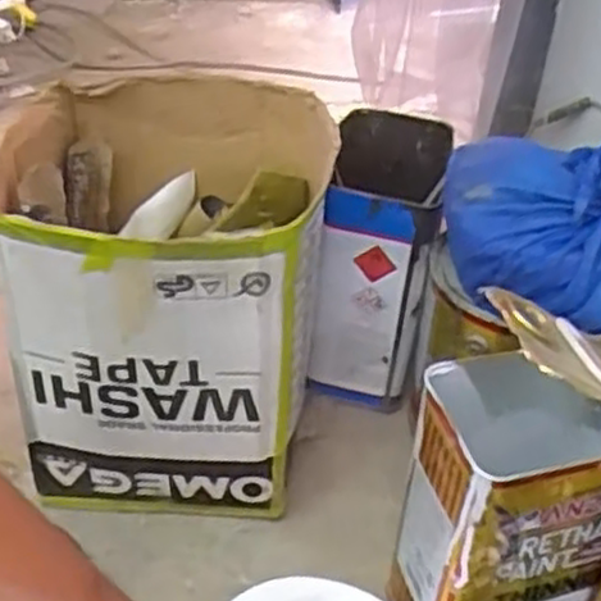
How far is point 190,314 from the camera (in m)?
0.66

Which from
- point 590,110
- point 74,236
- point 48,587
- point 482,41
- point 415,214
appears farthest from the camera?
point 482,41

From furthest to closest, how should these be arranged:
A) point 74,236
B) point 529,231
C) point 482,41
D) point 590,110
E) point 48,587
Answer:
point 482,41
point 590,110
point 529,231
point 74,236
point 48,587

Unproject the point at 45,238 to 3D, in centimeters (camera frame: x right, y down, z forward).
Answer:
(-17.0, -4.2, 62.6)

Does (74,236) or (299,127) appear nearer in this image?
(74,236)

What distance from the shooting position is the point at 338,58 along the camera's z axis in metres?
1.43

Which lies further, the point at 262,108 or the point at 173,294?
the point at 262,108

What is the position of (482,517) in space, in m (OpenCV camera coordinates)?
(0.116, 0.137, 0.590)

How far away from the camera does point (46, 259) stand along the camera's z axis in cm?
63.8

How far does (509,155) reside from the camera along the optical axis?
0.71m

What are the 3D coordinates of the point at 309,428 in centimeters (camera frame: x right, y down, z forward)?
(0.9, 12.4, 90.6)

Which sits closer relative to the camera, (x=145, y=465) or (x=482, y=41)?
(x=145, y=465)

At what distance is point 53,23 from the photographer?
1454 mm

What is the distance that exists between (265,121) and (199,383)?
24.2 centimetres

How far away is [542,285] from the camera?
68.0 centimetres

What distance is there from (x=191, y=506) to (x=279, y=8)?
100.6cm

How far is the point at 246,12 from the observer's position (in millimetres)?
1534

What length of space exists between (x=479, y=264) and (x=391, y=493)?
0.27 meters

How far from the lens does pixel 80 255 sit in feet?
2.05

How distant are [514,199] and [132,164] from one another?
35.0 cm

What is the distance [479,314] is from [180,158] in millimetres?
307

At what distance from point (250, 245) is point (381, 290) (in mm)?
235

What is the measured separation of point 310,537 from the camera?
0.82 metres
